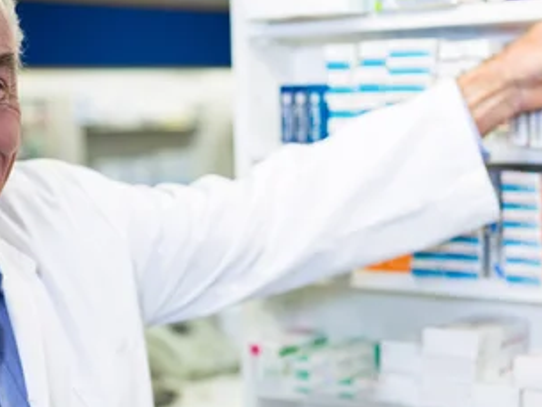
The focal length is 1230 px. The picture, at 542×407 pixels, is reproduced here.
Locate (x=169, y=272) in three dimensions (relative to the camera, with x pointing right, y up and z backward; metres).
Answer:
(-0.20, -0.14, -2.41)

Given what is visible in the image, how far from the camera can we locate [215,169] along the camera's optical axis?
5796 millimetres

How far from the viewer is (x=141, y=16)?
5.07m

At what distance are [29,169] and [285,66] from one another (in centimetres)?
83

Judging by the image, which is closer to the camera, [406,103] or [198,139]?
[406,103]

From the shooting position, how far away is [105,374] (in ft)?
7.10

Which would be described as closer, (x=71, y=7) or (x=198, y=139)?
(x=71, y=7)

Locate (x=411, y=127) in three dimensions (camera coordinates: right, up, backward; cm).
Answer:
(27, 15, -239)

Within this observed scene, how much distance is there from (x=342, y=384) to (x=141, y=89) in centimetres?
294

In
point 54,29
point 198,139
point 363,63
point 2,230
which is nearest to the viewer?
point 2,230

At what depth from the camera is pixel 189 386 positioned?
5.30 m

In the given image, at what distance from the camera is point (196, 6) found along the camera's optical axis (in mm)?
5403

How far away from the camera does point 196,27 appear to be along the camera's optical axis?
5390mm

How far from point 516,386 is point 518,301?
176mm

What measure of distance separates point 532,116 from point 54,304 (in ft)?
3.27

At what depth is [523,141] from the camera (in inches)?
96.7

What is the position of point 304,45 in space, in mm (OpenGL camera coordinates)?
(82, 387, -3024)

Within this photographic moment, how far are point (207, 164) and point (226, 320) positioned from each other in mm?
758

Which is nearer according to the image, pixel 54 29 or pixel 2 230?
pixel 2 230

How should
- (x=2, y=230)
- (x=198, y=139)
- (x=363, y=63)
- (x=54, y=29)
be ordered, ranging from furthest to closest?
(x=198, y=139) → (x=54, y=29) → (x=363, y=63) → (x=2, y=230)

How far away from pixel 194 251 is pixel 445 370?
23.7 inches

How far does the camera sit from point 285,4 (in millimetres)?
2697

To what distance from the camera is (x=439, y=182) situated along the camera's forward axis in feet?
7.90
